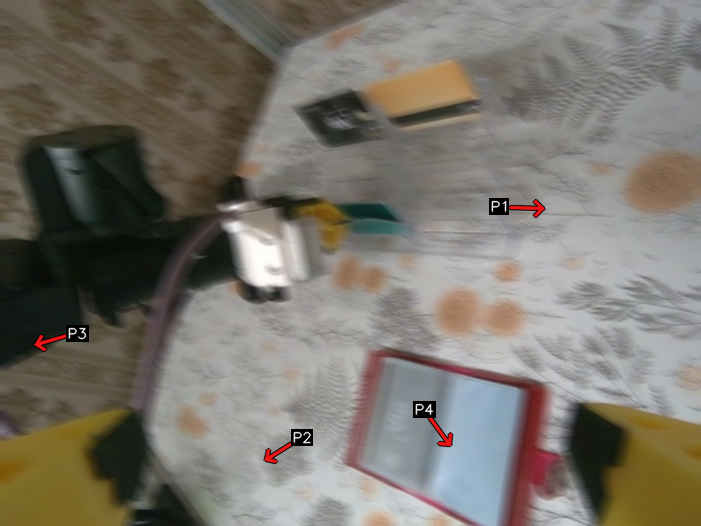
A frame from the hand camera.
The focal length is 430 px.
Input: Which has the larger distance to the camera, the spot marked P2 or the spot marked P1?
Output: The spot marked P2.
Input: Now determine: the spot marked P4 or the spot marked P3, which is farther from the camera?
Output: The spot marked P4.
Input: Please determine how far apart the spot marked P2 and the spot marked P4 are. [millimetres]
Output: 230 millimetres.
